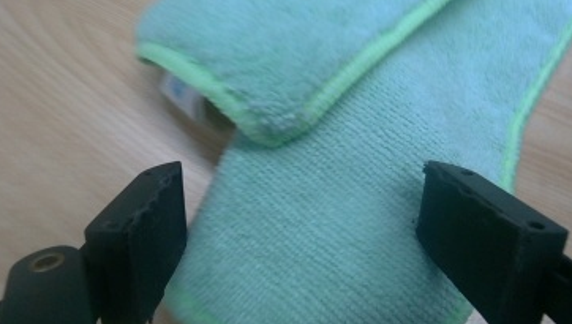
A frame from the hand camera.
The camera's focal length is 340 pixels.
Question: What's the depth of the green cloth at (349, 210) in this frame, in inches? Roughly is fine. Number only.
Answer: 4

Question: What's the depth of the surface at (195, 316) in this frame, in inches? Roughly is fine. Number only.
Answer: 3

Question: What's the depth of the surface at (19, 32) in this frame, in inches? Roughly is fine. Number only.
Answer: 6

